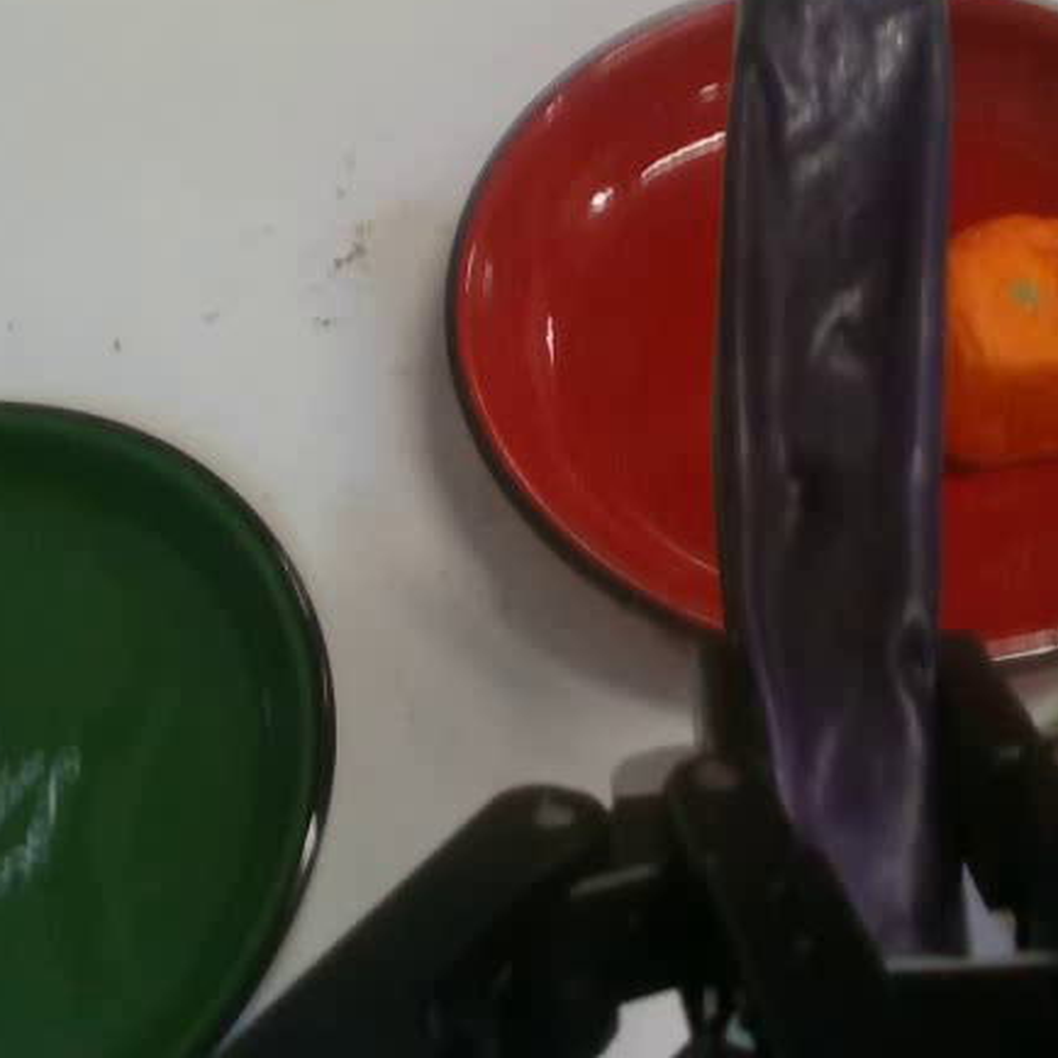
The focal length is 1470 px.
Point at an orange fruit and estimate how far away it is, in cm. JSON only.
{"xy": [1029, 340], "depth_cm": 38.5}
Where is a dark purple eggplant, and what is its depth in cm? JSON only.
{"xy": [834, 401], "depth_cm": 18.2}
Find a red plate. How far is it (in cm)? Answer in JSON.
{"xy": [596, 303], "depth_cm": 45.3}
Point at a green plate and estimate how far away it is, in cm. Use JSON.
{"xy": [59, 693], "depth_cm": 40.3}
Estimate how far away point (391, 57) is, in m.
0.52
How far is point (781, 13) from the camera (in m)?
0.19
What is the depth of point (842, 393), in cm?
18.2
